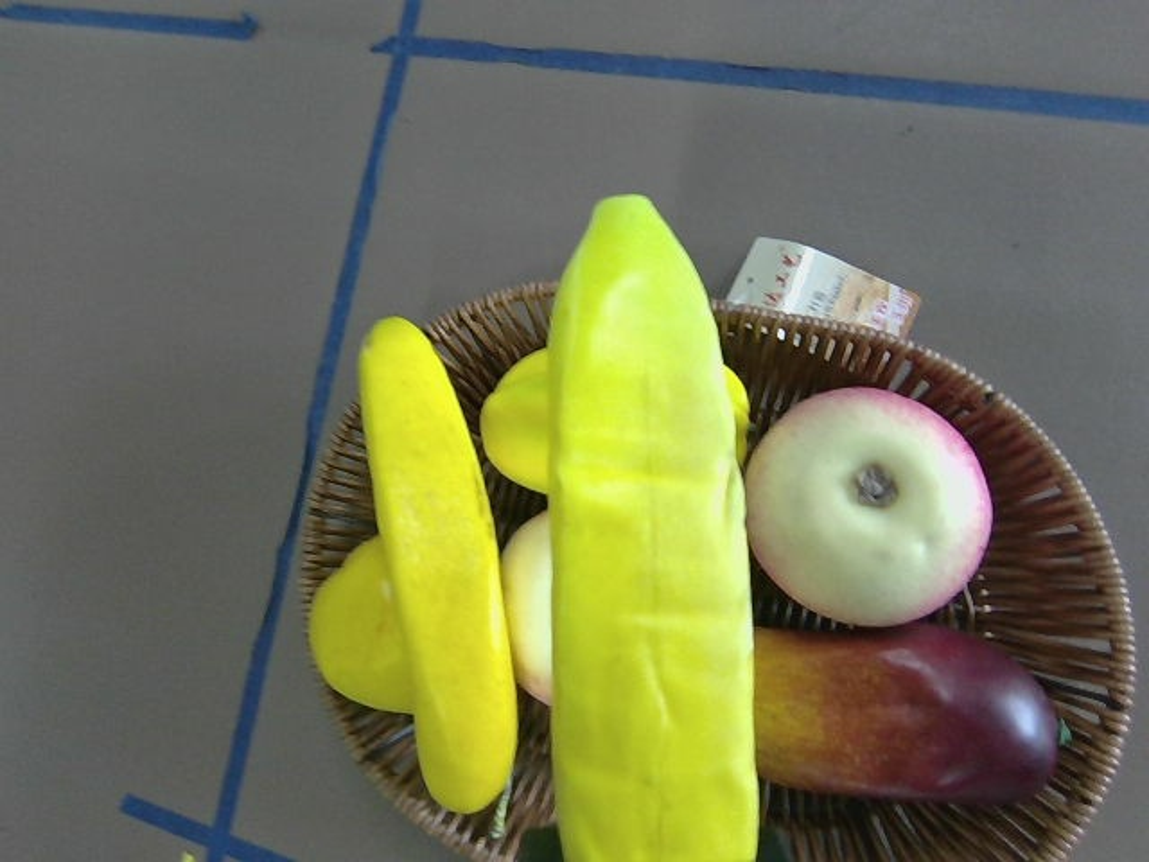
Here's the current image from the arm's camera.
In camera coordinates, the pink apple @ x=868, y=494 has a depth of 26 centimeters.
To grasp the pink apple @ x=868, y=494, the gripper must open about 8 centimeters.
